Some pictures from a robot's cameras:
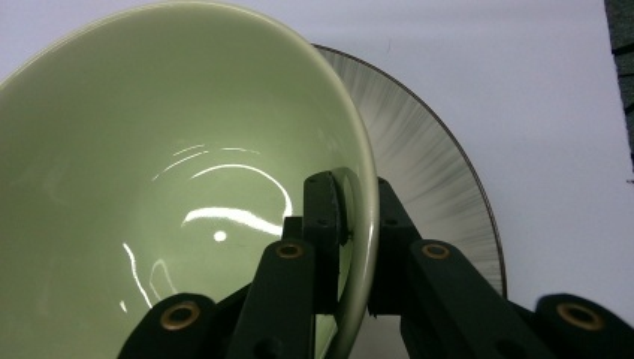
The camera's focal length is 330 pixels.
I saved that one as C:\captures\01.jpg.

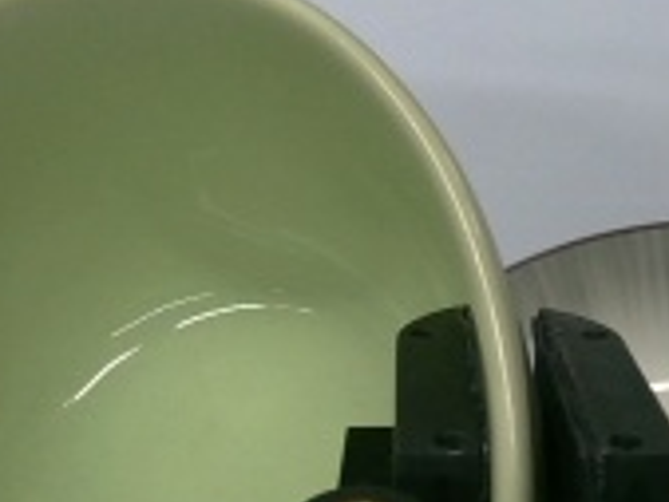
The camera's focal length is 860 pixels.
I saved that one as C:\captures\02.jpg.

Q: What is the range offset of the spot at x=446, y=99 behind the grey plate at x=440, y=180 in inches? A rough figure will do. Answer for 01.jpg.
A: It's 1 in farther away.
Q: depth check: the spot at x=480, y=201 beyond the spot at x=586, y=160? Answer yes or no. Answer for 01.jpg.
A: no
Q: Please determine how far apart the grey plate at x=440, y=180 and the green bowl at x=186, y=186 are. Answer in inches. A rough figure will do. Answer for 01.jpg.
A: Roughly 4 in in a straight line.
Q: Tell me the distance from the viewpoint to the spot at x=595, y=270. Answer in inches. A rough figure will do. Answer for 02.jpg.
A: The camera is 8 in from the spot at x=595, y=270.
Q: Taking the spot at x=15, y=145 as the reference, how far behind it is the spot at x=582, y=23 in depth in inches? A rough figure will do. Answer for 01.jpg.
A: The spot at x=582, y=23 sits 2 in further back.
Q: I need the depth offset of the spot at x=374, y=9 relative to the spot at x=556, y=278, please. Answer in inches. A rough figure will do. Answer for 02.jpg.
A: 4 in, approximately.
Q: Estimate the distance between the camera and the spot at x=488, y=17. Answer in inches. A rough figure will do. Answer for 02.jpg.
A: 11 in from the camera.
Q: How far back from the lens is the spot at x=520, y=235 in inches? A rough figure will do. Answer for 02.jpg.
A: It's 9 in away.
